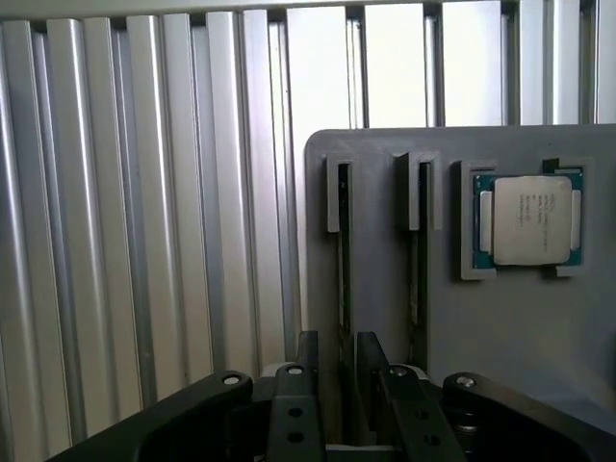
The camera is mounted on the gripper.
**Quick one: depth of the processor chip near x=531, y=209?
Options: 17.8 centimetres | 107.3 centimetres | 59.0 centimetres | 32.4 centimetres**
17.8 centimetres

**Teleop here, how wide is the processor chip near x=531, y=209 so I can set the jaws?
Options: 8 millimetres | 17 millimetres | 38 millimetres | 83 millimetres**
38 millimetres

